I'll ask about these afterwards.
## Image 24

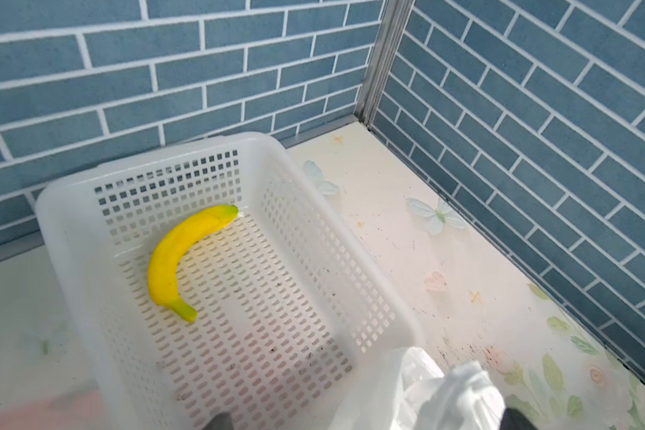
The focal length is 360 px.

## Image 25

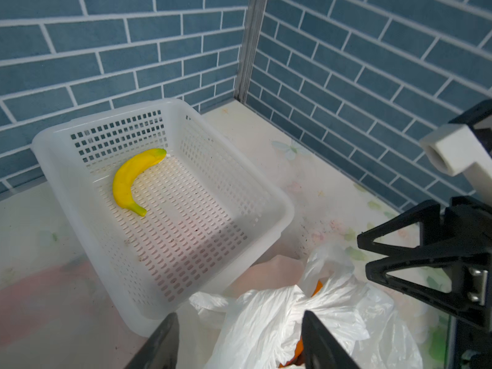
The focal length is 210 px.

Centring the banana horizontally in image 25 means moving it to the right.
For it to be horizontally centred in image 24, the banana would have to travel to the right.
